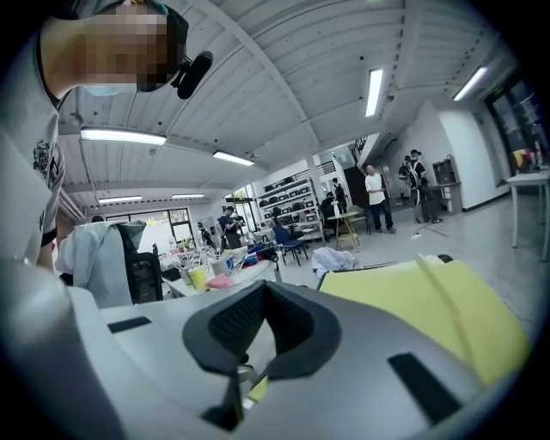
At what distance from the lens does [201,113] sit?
1.549 meters

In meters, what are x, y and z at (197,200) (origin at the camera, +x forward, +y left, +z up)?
(4.788, 2.820, 0.766)

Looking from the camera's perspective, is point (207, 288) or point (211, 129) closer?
point (207, 288)

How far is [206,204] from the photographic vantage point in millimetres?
4967

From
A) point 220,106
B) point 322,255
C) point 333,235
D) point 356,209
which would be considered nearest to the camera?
point 322,255

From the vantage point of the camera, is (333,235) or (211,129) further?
(333,235)

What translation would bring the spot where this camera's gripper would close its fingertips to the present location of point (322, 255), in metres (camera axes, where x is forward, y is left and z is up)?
(1.121, -0.563, -0.312)

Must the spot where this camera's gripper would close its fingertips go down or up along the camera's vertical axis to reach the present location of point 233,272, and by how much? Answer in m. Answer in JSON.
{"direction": "down", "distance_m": 0.250}

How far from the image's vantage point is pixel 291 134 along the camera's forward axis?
2783 millimetres

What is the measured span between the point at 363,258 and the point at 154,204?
20.409ft

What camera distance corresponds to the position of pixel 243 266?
0.757 m

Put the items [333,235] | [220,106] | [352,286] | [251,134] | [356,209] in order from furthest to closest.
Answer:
[333,235]
[356,209]
[251,134]
[220,106]
[352,286]

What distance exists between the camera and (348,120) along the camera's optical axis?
2.420 metres

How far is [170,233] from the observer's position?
14.161ft

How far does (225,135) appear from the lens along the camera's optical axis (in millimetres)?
2278

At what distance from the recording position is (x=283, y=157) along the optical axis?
155.88 inches

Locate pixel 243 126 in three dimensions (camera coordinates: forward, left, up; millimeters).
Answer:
(2175, 467, 1807)

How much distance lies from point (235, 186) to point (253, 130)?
2.625 m

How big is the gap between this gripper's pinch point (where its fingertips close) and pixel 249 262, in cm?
68.7

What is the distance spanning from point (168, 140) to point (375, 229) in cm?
482.7

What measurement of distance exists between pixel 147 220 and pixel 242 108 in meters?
4.790

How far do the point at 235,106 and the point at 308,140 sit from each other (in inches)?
90.27

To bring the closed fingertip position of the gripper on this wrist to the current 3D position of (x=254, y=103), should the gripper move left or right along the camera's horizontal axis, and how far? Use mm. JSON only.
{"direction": "left", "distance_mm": 201}

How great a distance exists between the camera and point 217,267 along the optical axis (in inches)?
25.31

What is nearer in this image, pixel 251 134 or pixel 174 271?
pixel 174 271

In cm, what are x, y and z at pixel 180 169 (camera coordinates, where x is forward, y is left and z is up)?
(288.6, 229.1, 131.1)

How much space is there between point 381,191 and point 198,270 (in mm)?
3450
